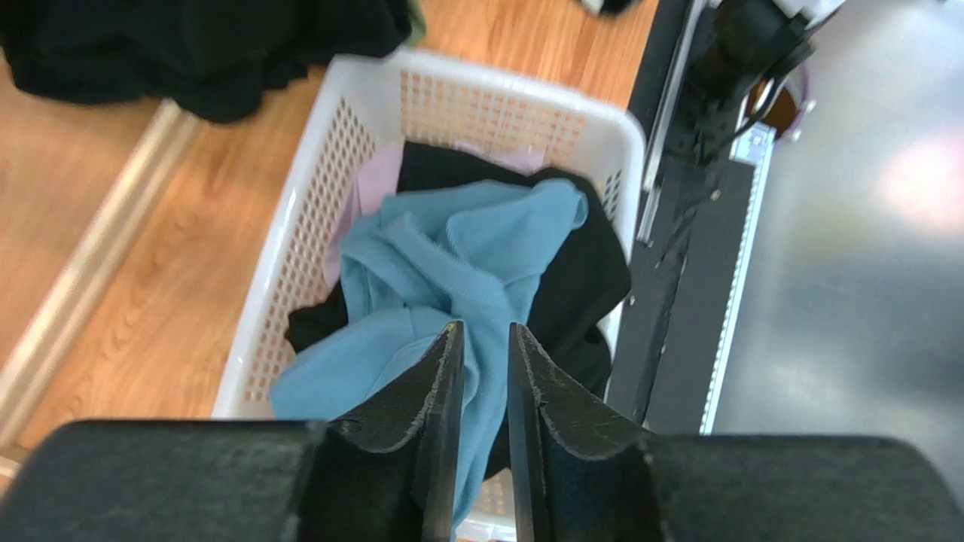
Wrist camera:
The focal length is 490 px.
From the camera's view, does the blue cloth located at <446, 257> sit left or right of the gripper? left
Keeping the gripper fixed, which way in the image must the white perforated plastic basket located at <419, 96> be moved to line up with it: left or right? right
Does the gripper undershoot the white perforated plastic basket located at <419, 96> with its fingertips when it advances 70 cm in its pointing direction? No
would the blue cloth located at <446, 257> travel farther from the camera or closer to it on its way to the white perforated plastic basket located at <419, 96>? farther
Which way in the image, up or down, should the robot move the white perforated plastic basket located at <419, 96> to put it at the blue cloth located at <446, 257>? down
